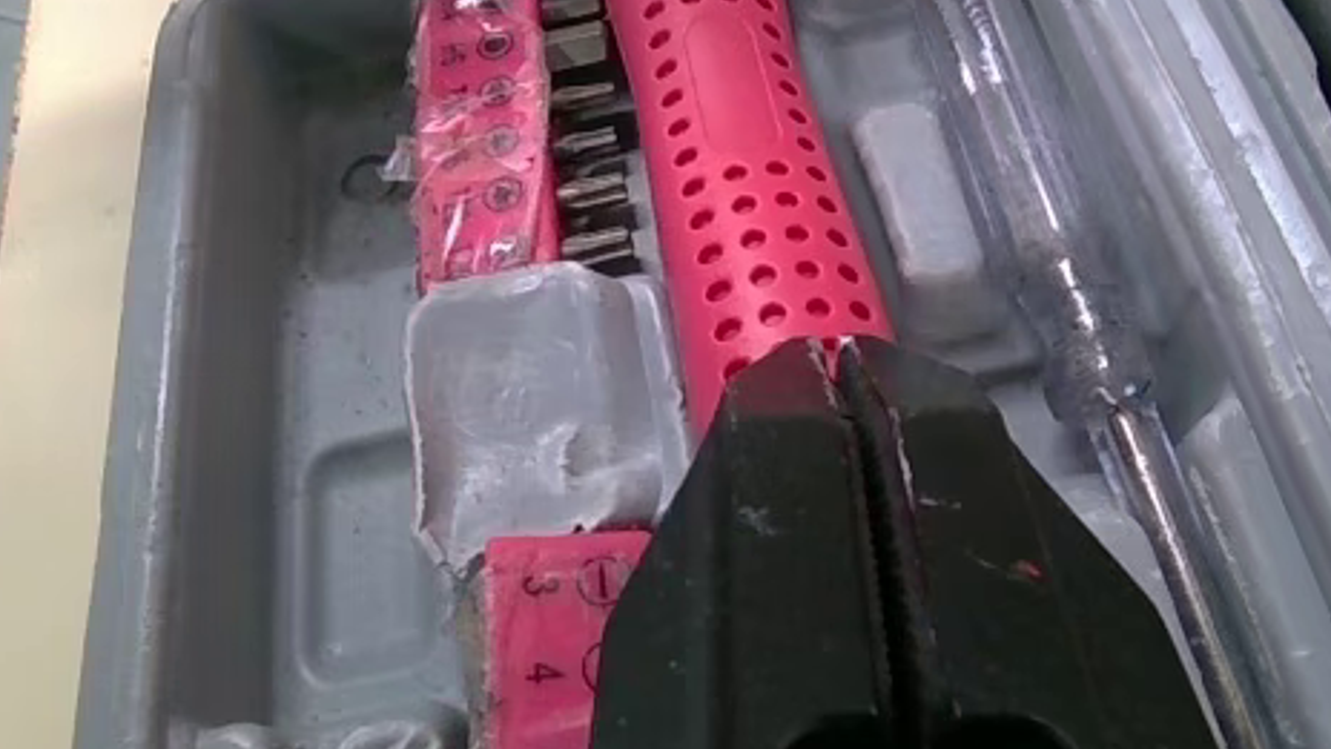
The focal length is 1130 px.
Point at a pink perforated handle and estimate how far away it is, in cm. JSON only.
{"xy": [767, 262], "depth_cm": 11.6}
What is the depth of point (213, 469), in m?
0.120
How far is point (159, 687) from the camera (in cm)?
10.6
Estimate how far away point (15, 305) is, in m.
0.151
